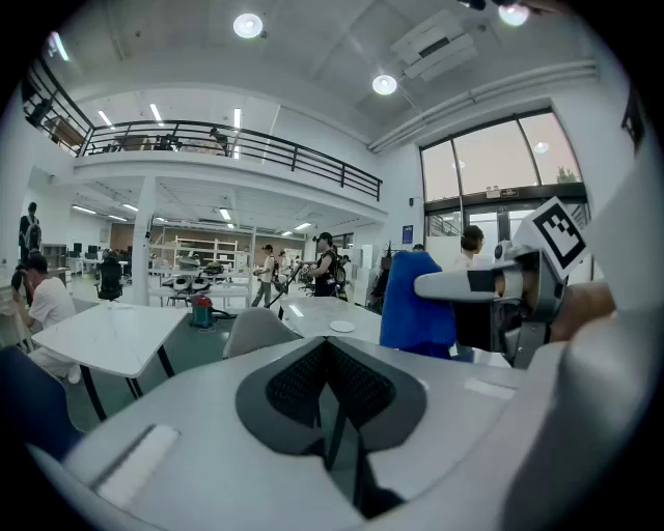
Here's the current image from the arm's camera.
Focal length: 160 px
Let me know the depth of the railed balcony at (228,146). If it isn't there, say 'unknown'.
2.39 m

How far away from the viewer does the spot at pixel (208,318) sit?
1.89 m

